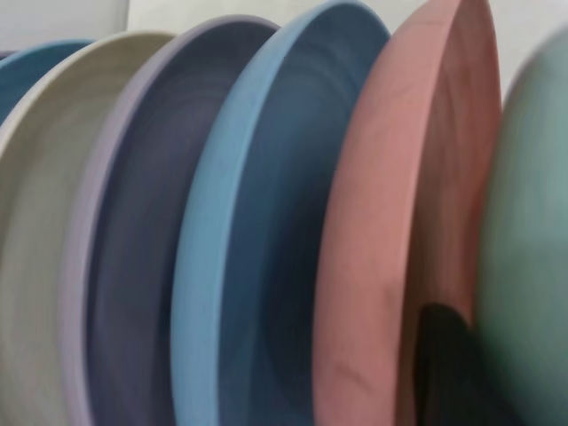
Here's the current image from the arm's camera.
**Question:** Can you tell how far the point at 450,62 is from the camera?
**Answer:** 21 centimetres.

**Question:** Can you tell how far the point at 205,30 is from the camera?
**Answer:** 17 centimetres.

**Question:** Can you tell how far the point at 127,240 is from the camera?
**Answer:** 16 centimetres.

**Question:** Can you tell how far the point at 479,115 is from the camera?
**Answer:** 25 centimetres.

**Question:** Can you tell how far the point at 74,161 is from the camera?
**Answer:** 19 centimetres.

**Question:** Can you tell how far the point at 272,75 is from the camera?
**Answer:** 13 centimetres.

